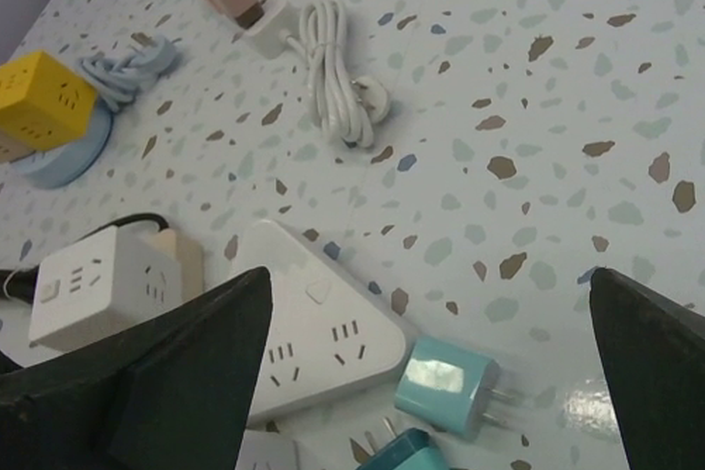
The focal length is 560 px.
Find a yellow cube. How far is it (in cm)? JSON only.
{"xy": [37, 100], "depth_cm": 46.8}
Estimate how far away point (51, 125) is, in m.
0.488
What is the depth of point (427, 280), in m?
0.347
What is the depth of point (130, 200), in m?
0.489
